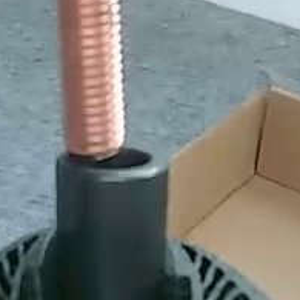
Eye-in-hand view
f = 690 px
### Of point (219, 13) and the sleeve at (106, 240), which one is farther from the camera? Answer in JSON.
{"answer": "point (219, 13)"}

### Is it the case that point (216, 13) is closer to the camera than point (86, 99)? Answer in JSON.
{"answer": false}

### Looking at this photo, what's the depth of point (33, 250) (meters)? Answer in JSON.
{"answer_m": 0.115}

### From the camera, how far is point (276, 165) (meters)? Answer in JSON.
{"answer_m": 0.341}

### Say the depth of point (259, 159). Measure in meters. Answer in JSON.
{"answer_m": 0.345}

